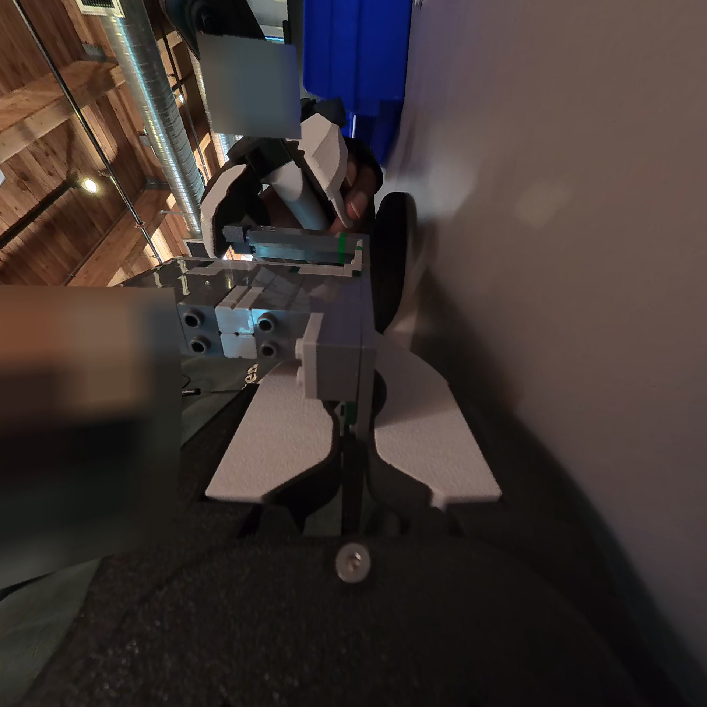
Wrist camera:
(1) depth of the spot at pixel (111, 169)
Answer in a sentence.
Solution: The spot at pixel (111, 169) has a depth from the camera of 2.77 m.
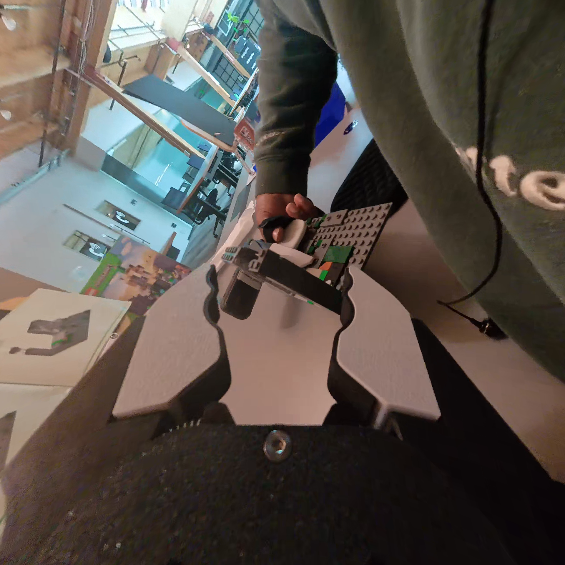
(2) depth of the spot at pixel (31, 180)
Answer in a sentence.
Solution: The spot at pixel (31, 180) has a depth from the camera of 4.23 m.
